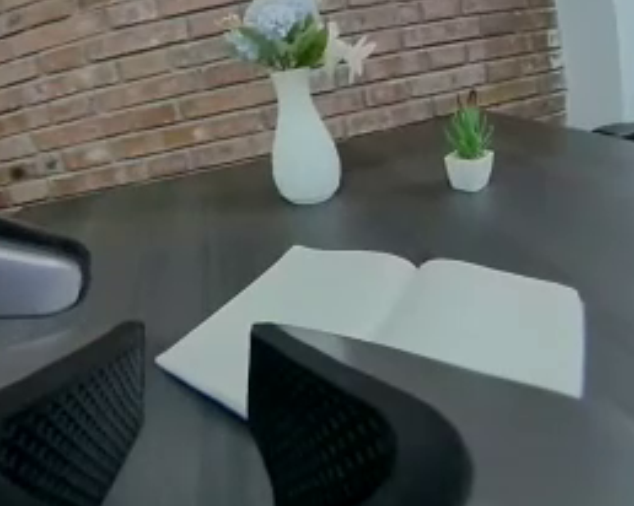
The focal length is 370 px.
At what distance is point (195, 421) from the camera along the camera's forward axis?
26.3 cm

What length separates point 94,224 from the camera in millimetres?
587

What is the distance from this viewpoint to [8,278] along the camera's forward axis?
0.365 feet

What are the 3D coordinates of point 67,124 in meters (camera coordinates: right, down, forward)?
(-0.555, -0.271, 0.673)

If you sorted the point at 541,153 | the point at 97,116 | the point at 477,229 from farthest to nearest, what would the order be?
the point at 97,116 → the point at 541,153 → the point at 477,229

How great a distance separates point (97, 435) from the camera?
0.082m

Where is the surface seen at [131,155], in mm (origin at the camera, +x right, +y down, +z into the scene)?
(-416, -208, 751)

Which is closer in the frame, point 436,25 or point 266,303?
point 266,303

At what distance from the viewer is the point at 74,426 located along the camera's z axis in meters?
0.072

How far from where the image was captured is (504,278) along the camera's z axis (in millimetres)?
347

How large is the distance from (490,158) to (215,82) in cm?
56.3

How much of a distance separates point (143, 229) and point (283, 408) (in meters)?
0.532

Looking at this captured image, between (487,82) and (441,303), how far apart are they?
84.2 centimetres

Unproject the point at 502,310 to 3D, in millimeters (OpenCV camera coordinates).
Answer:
(149, 50, 313)

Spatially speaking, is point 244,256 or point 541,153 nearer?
point 244,256

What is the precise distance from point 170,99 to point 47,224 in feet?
1.251

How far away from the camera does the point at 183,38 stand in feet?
2.190

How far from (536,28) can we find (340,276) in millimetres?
1013

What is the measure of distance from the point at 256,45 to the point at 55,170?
2.002 feet

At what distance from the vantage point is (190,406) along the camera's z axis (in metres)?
0.274

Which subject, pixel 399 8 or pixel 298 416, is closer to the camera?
pixel 298 416

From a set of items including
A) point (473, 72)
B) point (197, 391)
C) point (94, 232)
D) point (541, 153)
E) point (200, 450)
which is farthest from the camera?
point (473, 72)

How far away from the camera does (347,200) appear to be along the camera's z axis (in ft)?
1.890
